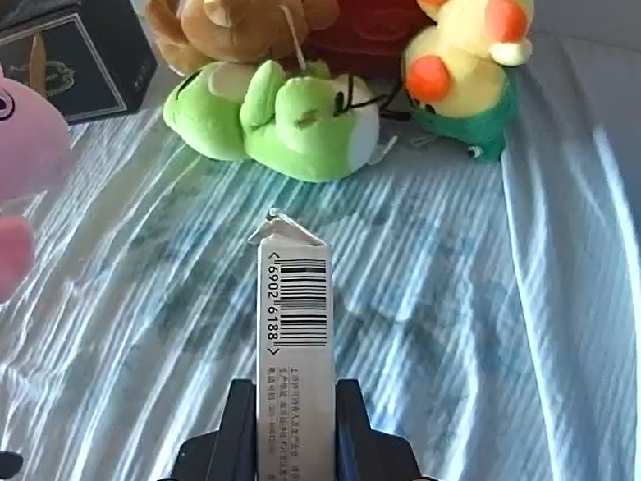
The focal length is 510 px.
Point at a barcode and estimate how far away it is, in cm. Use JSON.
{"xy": [304, 301], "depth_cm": 11.4}
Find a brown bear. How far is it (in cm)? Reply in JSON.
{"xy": [240, 18], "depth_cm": 40.2}
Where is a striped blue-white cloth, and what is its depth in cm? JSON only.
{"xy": [469, 326], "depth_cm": 40.2}
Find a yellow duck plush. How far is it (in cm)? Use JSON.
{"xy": [469, 47], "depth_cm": 38.6}
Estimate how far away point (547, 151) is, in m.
0.472
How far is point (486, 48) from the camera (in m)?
0.374
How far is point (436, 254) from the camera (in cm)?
44.2
